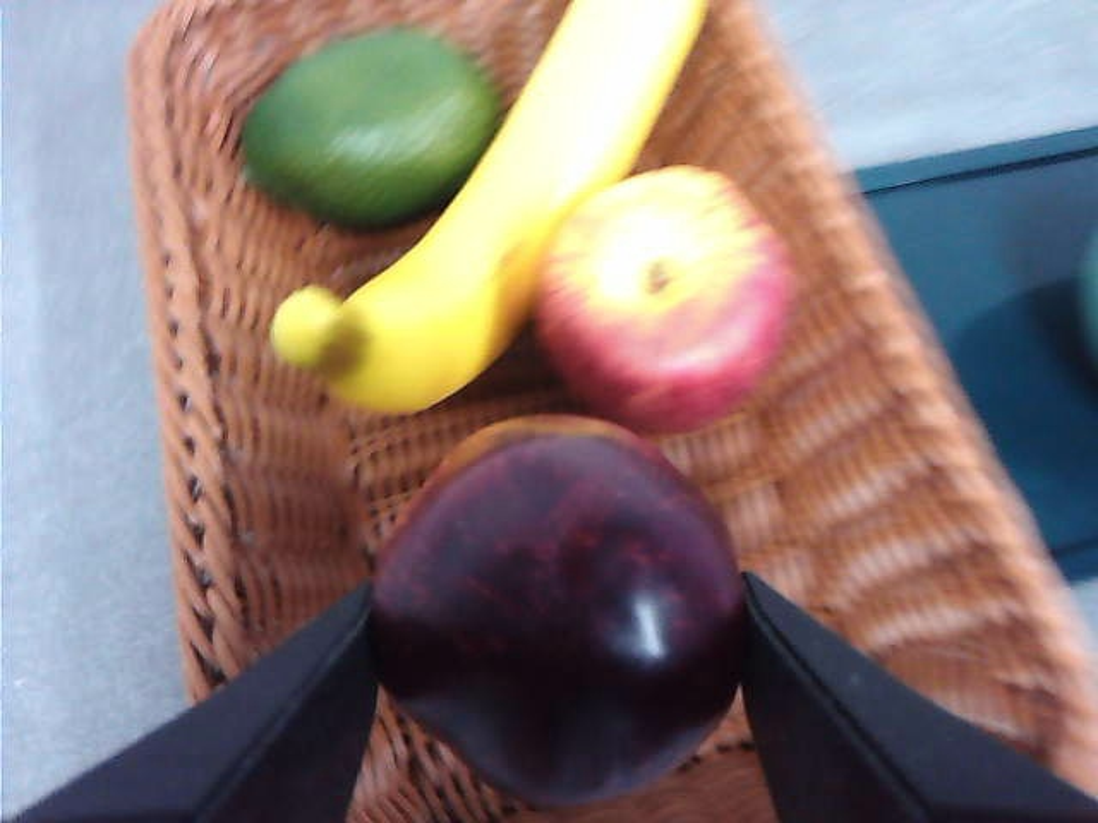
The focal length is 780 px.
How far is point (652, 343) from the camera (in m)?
0.192
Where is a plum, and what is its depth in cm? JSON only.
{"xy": [553, 607], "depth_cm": 9.4}
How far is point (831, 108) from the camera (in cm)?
31.6
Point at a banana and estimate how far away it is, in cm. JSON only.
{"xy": [500, 225], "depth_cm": 22.3}
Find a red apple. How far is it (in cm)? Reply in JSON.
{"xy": [666, 295], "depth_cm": 19.5}
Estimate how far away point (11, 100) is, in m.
0.305
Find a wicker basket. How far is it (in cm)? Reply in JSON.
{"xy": [189, 444], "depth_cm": 19.2}
